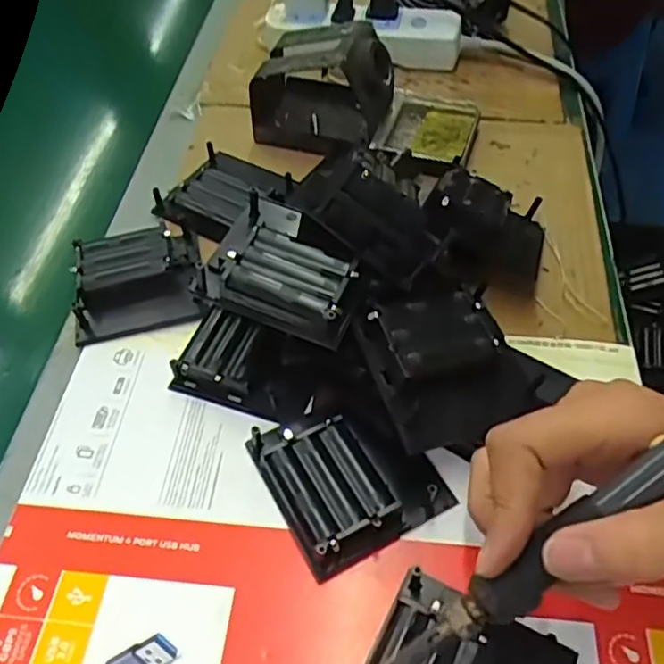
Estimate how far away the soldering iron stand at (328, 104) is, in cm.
48.0
